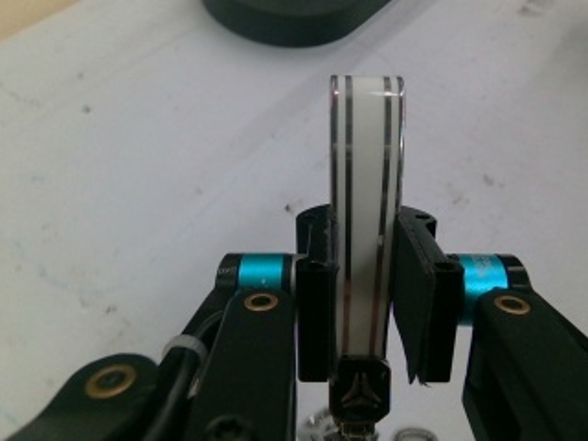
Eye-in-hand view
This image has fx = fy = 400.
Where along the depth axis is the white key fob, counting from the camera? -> Roughly 9 cm.
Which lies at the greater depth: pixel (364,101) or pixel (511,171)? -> Pixel (511,171).
